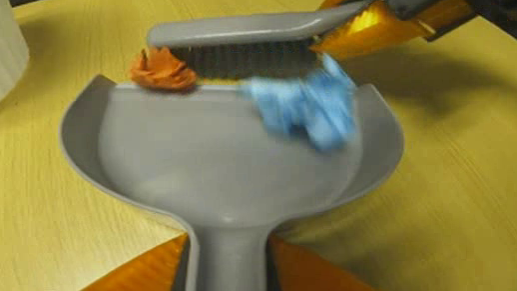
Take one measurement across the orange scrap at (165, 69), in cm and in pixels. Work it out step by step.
True span ~ 4.8 cm
Opposite edges: (131, 67), (194, 71)
Span in the image = sqrt((194 - 131)**2 + (71 - 67)**2) = 63 px
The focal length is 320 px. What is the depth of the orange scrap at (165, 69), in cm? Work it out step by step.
Depth = focal length * true span / span in the image = 320 * 4.8 / 63 = 24.4 cm
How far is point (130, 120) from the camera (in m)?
0.216
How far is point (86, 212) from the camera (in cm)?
17.1
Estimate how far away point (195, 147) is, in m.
0.203
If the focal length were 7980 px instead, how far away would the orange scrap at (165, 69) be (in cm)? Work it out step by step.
Depth = focal length * true span / span in the image = 7980 * 4.8 / 63 = 608.0 cm
